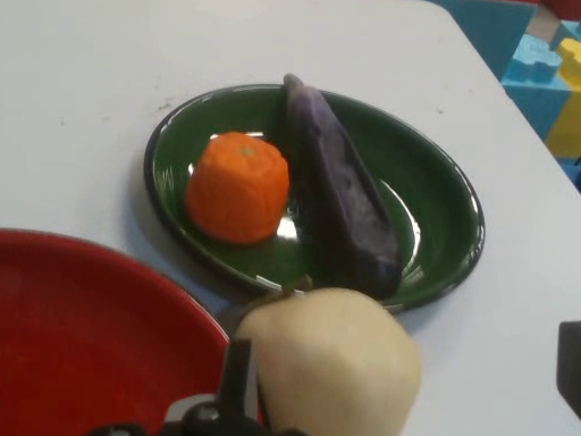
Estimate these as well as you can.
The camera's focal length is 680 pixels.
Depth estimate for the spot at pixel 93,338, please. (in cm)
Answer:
34.5 centimeters
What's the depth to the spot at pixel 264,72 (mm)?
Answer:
604 millimeters
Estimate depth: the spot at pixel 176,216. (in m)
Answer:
0.422 meters
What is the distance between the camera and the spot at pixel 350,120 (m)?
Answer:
0.531 meters
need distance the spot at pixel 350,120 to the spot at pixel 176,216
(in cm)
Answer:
17.5 centimeters
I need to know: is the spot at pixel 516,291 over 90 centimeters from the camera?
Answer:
No
